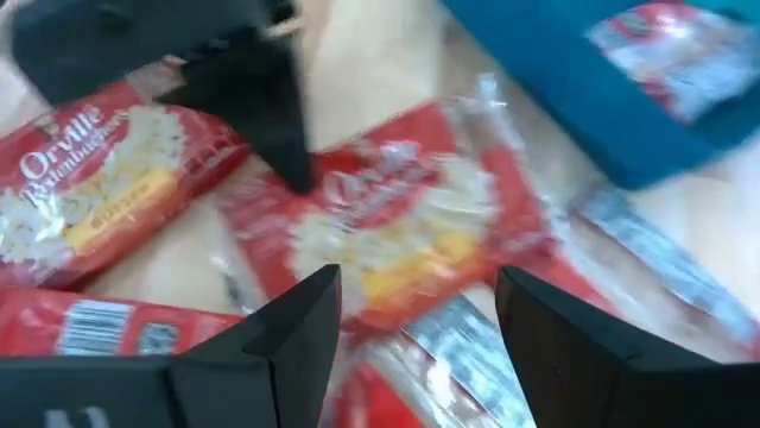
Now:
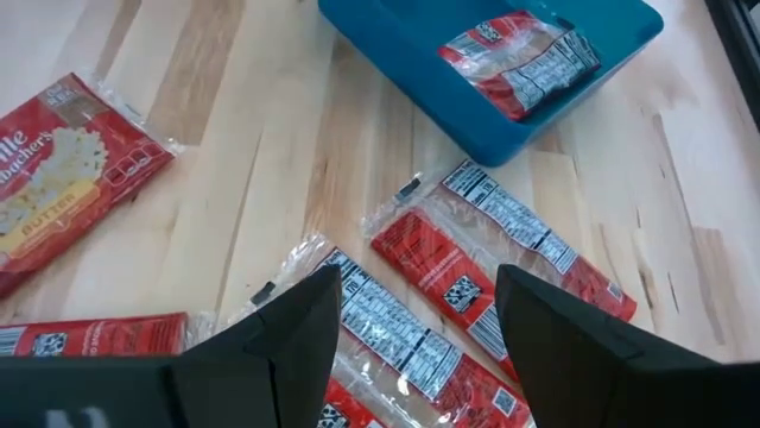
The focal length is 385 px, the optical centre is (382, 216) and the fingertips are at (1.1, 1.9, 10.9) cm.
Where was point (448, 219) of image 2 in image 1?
[587, 257]
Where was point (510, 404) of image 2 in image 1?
out of view
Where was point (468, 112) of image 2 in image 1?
[624, 123]
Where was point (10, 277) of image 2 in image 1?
[75, 277]
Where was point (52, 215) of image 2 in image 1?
[125, 208]
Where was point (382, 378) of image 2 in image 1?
out of view
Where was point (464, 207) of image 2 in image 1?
[606, 243]
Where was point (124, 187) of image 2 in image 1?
[203, 180]
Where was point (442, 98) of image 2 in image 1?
[587, 102]
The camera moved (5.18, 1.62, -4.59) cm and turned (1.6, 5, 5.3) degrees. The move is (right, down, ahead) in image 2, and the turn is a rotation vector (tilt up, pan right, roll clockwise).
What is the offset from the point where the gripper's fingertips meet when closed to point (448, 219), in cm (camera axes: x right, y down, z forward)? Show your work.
In image 1: (587, 257)
Lens distortion: small
Without the rotation = (587, 257) rotated by (-1.6, -5, -5.3) degrees = (549, 249)
Parallax in x = 549 - 448 = 101 px
Pixels from centre = 549 - 382 = 167 px
Depth = (focal length * move right - pixels from centre * move ahead) / parallax = (385 * 5.18 - 167 * (-4.59)) / 101 = (1994.3 - (-766.53)) / 101 = 2760.83 / 101 = 27.3 cm
Right of the camera = (x - centre x) * depth / focal length = (448 - 382) * 27.3 / 385 = 4.7 cm
Down from the camera = (y - centre y) * depth / focal length = (219 - 216) * 27.3 / 385 = 0.2 cm
From the fingertips = (right, down, depth) - fingertips = (4.7, 0.2, 27.3) - (1.1, 1.9, 10.9) = (3.6, -1.7, 16.4) cm
If I closed now, would that point be between the fingertips? no
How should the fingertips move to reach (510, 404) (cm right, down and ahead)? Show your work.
In image 1: out of view, so can't triangulate
Depth ≈ 22.6 cm
Right of the camera = (x - centre x) * depth / focal length = (510 - 382) * 22.6 / 385 = 7.5 cm
Down from the camera = (y - centre y) * depth / focal length = (404 - 216) * 22.6 / 385 = 11.0 cm
From the fingertips = (right, down, depth) - fingertips = (7.5, 11.0, 22.6) - (1.1, 1.9, 10.9) = (6.4, 9.1, 11.7) cm
If I closed now, would that point be between the fingertips? no
